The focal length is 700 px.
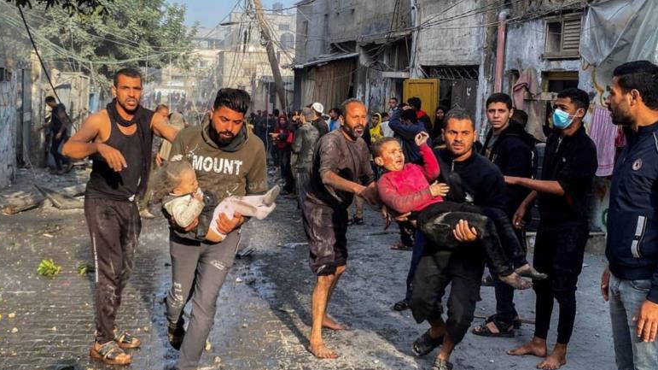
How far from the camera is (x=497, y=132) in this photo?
19.7 ft

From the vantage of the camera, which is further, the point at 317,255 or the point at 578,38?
the point at 578,38

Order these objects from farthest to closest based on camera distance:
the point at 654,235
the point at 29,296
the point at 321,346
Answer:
the point at 29,296, the point at 321,346, the point at 654,235

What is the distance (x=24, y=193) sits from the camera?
1407cm

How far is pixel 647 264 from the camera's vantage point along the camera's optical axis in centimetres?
333

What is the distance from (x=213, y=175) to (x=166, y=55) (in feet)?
103

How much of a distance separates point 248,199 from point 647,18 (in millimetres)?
6567

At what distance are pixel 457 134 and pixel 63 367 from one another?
10.7ft

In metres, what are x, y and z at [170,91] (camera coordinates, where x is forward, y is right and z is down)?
(48.73, -11.06, -6.49)

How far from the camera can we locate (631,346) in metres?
3.51

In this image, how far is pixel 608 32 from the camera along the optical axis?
993 centimetres

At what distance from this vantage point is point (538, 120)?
12.3 metres

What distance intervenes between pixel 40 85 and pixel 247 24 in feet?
31.8

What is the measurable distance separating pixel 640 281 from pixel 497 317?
8.87ft

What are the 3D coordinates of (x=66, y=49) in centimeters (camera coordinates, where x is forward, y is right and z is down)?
(3077, -1155, -592)

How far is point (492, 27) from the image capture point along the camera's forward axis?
47.0ft

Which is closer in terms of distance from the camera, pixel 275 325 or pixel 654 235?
pixel 654 235

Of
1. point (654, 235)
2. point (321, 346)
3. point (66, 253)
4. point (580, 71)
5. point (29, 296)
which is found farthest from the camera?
point (580, 71)

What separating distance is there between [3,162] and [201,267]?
12609mm

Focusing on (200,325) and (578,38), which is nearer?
(200,325)

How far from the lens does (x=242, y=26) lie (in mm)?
27722

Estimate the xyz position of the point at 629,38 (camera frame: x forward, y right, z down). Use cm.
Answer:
(923, 400, -195)

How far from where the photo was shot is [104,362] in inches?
201
